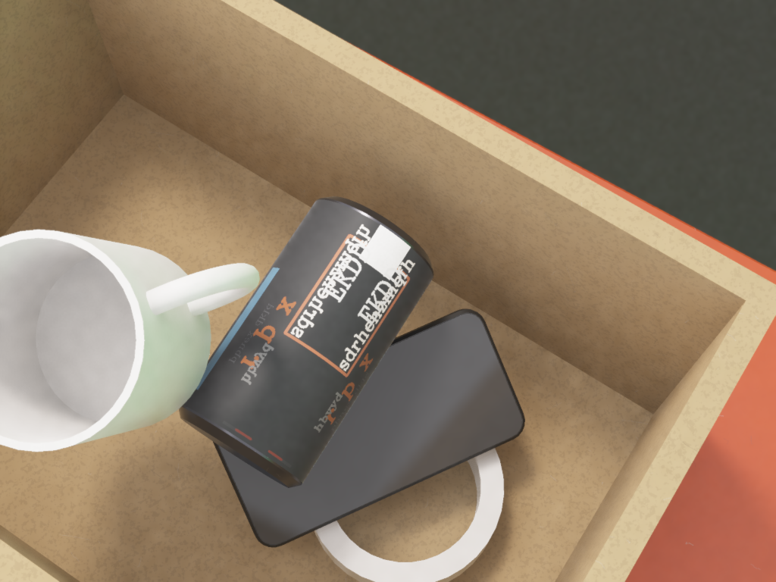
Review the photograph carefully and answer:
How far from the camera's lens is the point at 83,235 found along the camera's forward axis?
2.146 ft

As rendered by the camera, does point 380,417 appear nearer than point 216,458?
Yes

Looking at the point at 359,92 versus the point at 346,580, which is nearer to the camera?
the point at 359,92

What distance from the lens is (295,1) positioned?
1364 mm

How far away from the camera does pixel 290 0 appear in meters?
1.367

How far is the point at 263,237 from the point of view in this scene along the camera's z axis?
654 mm

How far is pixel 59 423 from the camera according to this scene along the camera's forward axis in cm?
48.3

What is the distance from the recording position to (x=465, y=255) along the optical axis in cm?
59.0

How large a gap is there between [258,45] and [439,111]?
9.5 centimetres

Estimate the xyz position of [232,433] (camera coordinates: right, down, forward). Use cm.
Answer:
(-6.6, 6.0, 49.3)

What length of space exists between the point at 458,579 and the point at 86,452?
204 millimetres

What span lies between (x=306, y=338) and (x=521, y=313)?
0.150 m

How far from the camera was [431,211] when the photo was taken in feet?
1.866

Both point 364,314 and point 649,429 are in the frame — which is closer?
point 364,314

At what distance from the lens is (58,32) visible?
1.950 ft

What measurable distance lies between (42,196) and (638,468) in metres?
0.371

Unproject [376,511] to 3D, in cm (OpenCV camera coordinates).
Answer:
(-0.6, 11.3, 59.8)
